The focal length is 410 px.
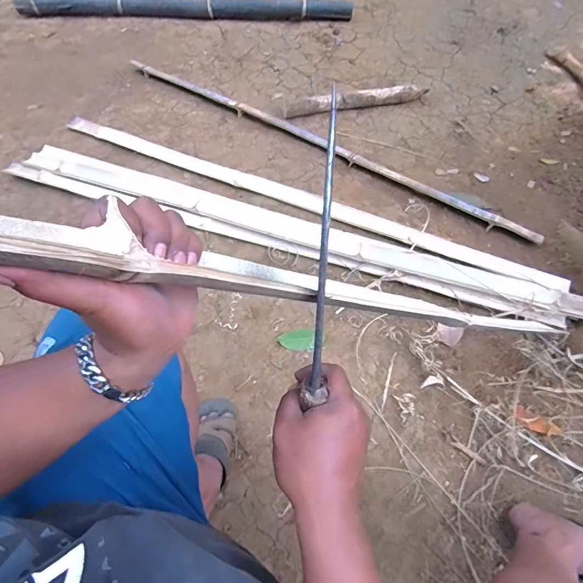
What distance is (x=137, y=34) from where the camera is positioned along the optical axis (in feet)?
6.921

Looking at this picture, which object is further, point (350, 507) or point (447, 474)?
point (447, 474)

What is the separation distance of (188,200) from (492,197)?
102.0 cm

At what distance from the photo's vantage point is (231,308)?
106.3 cm

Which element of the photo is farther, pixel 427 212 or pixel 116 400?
pixel 427 212

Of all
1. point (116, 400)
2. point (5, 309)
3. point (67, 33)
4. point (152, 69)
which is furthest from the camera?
point (67, 33)

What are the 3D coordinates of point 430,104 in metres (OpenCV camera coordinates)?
(0.578, -0.774, 1.702)

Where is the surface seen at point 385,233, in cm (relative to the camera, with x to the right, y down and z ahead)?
(28.6, -17.8, 124.9)

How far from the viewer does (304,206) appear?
4.259 feet

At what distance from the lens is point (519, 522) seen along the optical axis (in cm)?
73.6

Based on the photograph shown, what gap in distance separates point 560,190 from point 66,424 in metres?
1.618

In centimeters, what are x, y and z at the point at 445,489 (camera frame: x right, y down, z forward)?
(31.0, 39.8, 82.4)

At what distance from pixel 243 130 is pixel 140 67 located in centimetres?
64.1

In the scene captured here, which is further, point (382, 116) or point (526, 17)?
point (526, 17)

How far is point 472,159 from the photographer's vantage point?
1.518 meters

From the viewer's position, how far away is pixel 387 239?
4.057ft

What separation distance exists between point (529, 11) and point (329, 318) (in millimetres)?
2222

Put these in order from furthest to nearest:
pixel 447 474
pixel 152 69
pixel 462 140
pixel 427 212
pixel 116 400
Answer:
pixel 152 69
pixel 462 140
pixel 427 212
pixel 447 474
pixel 116 400

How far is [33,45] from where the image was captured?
2.049 m

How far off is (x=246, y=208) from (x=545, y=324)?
90.0 centimetres

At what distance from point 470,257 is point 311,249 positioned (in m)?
0.465

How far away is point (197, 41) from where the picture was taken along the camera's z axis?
200.2cm

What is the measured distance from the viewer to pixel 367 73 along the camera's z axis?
1879 millimetres
